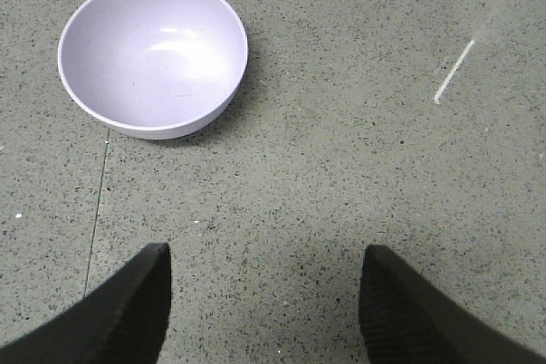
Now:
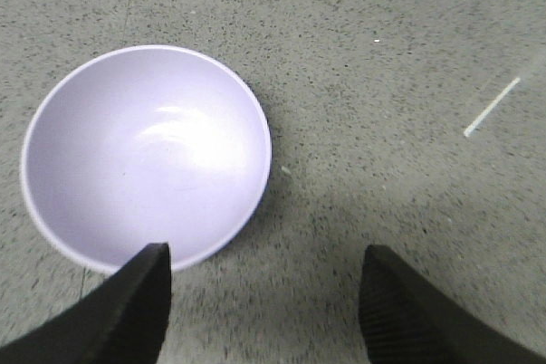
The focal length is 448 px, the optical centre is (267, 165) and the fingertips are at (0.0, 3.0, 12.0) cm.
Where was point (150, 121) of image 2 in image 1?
[157, 40]
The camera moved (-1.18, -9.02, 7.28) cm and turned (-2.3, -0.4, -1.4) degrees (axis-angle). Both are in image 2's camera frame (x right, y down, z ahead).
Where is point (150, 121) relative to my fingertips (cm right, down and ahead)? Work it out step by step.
In image 1: (157, 40)
Lens distortion: small
Without the rotation = (157, 40) rotated by (2.3, 0.4, 1.4) degrees = (162, 18)
Disparity in y = 18 − 121 = -103 px
Pixels from centre = 18 − 165 = -147 px
Depth = (focal length × move down − pixels from centre × move ahead) ÷ disparity = (448 × (-9.02) − (-147) × 7.28) ÷ (-103) = (-4040.96 − (-1070.16)) ÷ (-103) = -2970.8 ÷ (-103) = 28.8 cm
Right of the camera = (x − centre x) × depth ÷ focal length = (150 − 267) × 28.8 ÷ 448 = -7.5 cm
Down from the camera = (y − centre y) × depth ÷ focal length = (121 − 165) × 28.8 ÷ 448 = -2.8 cm
Offset = (right, down, depth) − fingertips = (-7.5, -2.8, 28.8) − (0.0, 3.0, 12.0) = (-7.5, -5.8, 16.8) cm
Between the fingers? no
